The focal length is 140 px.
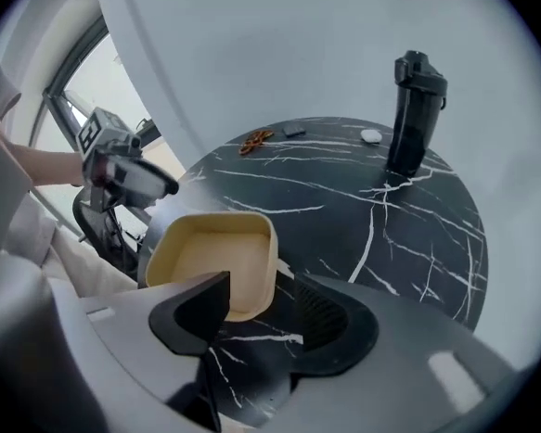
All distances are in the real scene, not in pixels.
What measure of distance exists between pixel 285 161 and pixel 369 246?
261 millimetres

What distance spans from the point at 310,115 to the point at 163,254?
0.719 metres

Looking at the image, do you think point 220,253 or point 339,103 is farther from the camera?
point 339,103

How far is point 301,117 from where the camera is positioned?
53.7cm

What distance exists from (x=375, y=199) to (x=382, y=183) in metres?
0.051

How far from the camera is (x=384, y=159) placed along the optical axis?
259 millimetres

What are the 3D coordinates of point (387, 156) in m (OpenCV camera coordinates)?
(0.280, -0.137, 0.263)

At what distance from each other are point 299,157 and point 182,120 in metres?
0.512

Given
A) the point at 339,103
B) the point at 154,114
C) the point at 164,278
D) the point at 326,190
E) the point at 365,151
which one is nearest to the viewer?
the point at 164,278

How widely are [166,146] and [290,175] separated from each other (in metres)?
0.965

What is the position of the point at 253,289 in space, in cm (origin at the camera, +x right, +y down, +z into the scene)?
(-2.1, 9.5, 17.1)

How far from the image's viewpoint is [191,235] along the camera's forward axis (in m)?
0.232

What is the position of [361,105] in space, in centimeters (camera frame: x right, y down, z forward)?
(45.5, -53.1, 50.1)

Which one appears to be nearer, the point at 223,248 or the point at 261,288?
the point at 261,288

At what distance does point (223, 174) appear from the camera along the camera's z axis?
0.369 meters

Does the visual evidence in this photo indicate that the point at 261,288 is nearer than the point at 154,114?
Yes

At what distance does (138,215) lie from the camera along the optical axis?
1049 millimetres

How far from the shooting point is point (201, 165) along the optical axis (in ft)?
1.503

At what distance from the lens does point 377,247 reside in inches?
6.47

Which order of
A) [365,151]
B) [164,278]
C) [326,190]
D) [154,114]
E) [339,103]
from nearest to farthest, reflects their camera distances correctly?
[164,278]
[326,190]
[365,151]
[154,114]
[339,103]

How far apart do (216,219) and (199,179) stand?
261mm

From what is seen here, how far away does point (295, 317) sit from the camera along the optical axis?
14.1 centimetres

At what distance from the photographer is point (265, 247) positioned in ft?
0.663
